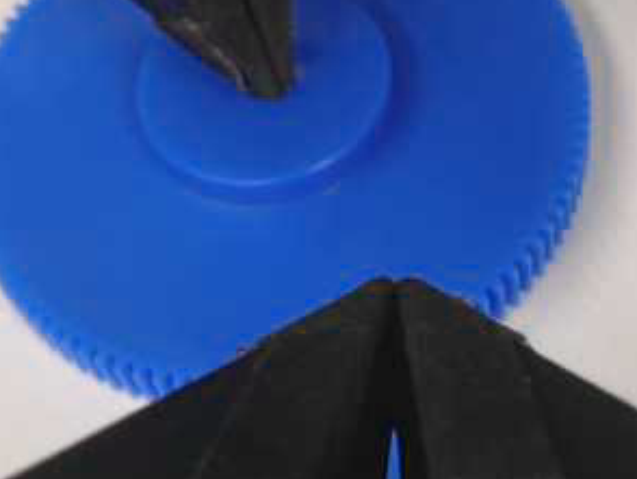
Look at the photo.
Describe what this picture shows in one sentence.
A blue plastic gear with small teeth around its rim lies on a pale surface, with dark gripper parts at the top and bottom of the view.

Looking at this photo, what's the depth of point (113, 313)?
30.9 cm

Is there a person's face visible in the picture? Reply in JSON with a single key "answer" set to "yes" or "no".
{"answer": "no"}

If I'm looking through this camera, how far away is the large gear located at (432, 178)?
31.7 cm

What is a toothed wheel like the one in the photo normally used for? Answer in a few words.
Transferring rotation between parts

